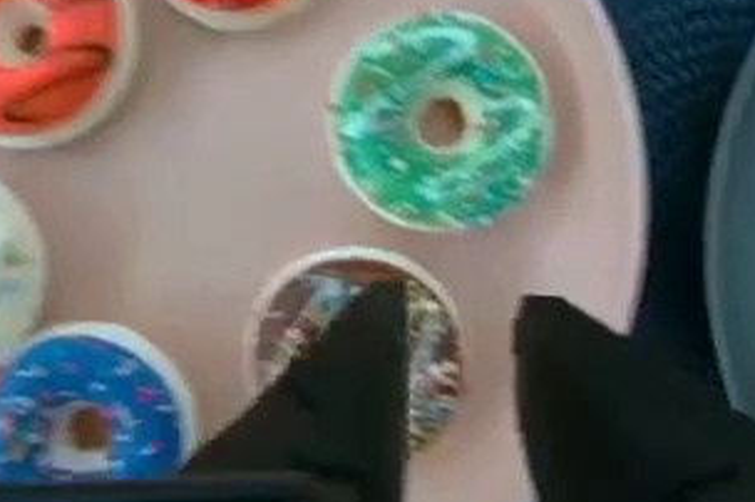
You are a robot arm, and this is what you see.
How wide is the green donut, for grasping purposes? 4.8 centimetres
Now find how far the green donut at (x=443, y=58) is from the pink plate at (x=194, y=195). 6.3 centimetres
how far away is the pink plate from the camera in this shot 18.2 centimetres
What's the distance from my viewpoint to the green donut? 17.3 centimetres
